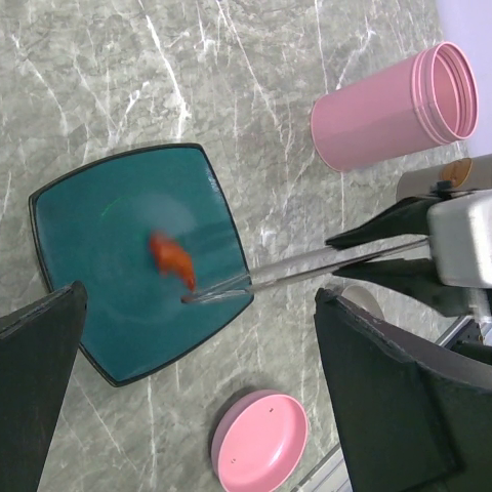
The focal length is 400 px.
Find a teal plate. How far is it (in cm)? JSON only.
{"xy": [96, 215], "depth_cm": 32.8}
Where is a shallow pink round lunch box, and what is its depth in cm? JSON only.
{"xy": [260, 436], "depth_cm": 42.9}
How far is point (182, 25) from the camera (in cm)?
41.0
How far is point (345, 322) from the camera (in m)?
0.115
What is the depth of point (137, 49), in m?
0.379
